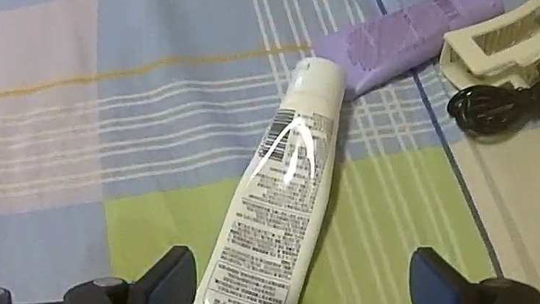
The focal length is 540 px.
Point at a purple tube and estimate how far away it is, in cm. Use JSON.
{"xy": [380, 49], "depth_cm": 29.5}
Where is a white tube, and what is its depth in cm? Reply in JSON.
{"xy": [255, 275], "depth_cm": 23.0}
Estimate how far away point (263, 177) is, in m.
0.250
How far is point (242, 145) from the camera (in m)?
0.273
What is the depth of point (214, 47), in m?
0.305
